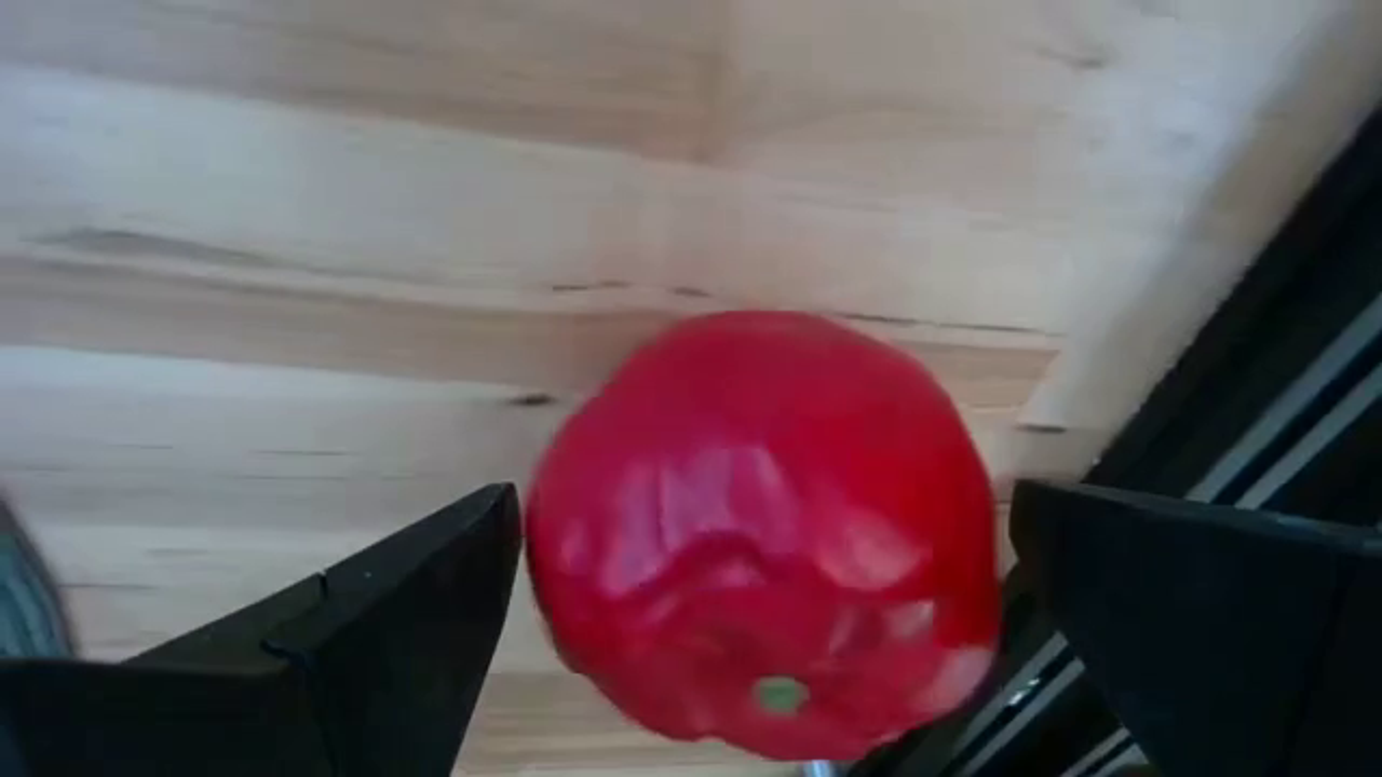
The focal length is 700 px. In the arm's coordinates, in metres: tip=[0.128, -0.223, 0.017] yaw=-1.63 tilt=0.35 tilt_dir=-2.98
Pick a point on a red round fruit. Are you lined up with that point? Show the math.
Red round fruit: at (761, 529)
Where the gripper would land: (773, 509)
Gap right in the image ≈ -0.006 m
Gap up in the image ≈ 0.017 m, after correcting for the viewing angle (in raw pixels, the point is below the landing spot)
Image right, in the arm's axes = (cos(yaw), sin(yaw)) = (cos(-1.63), sin(-1.63)) = (-0.059, -0.998)
Image up, in the arm's axes = (-sin(yaw), cos(yaw)) = (0.998, -0.059)
Move = gap right × image right + gap up × image up = -0.006 × (-0.059, -0.998) + 0.017 × (0.998, -0.059) = (0.017, 0.005) m
New position = tip + move = (0.128, -0.223) + (0.017, 0.005) = (0.145, -0.218) m
Length of the move = √(0.017² + 0.005²) = 0.018 m
Lined up (within 0.02 m)? 0.018 < 0.02, so yes
